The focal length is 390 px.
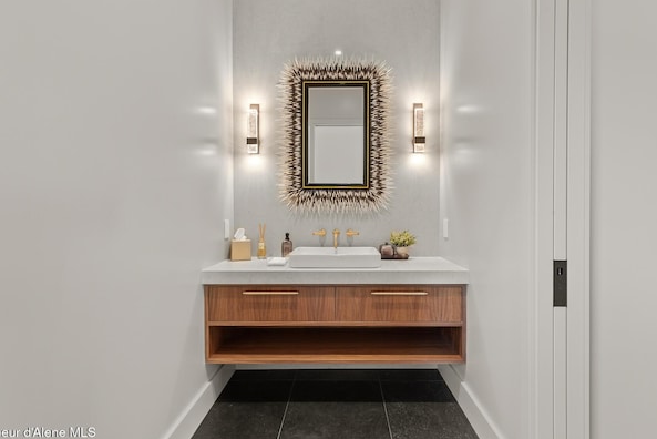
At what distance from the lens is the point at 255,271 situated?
2107 millimetres

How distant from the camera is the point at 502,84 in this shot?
1583 mm

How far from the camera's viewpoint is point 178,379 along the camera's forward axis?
69.8 inches

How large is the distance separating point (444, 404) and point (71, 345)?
6.17ft

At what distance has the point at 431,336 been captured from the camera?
2.42m

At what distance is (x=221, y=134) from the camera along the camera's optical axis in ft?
7.76

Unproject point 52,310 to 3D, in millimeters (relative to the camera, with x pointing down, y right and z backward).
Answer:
(237, -716, -1022)

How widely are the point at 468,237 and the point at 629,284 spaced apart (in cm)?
85

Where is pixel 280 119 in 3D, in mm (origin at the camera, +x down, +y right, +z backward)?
(-697, -330, -2688)

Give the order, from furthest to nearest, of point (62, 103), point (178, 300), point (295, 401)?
1. point (295, 401)
2. point (178, 300)
3. point (62, 103)

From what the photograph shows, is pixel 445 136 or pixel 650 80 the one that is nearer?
pixel 650 80

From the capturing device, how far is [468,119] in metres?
2.04

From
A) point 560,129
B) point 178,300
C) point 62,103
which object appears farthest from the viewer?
point 178,300

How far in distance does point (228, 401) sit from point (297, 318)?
0.65m

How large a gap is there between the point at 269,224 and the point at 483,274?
4.77 feet

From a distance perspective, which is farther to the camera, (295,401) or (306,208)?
(306,208)

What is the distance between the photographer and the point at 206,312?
2.12 metres

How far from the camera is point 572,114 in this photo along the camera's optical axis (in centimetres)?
128

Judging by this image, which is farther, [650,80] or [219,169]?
[219,169]

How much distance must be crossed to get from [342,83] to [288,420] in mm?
2102

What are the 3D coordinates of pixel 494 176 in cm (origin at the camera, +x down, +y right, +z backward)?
(-19, 73, -167)

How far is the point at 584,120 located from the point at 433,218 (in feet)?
4.70

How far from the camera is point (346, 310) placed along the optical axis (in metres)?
2.10
